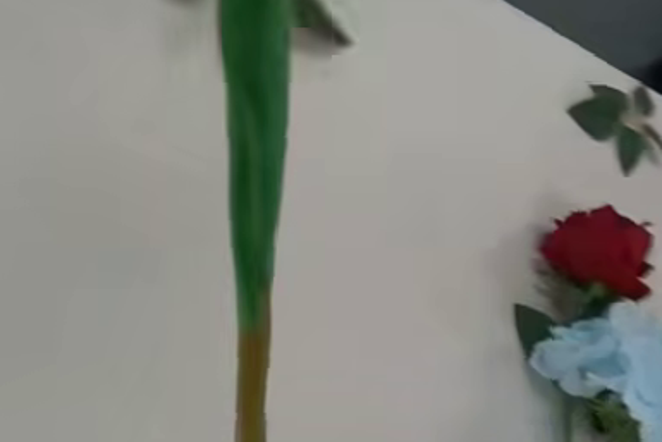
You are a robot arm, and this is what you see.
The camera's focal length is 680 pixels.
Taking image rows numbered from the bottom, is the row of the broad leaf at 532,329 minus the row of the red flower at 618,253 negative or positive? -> negative
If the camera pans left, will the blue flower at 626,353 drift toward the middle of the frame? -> no
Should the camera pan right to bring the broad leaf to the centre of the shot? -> yes
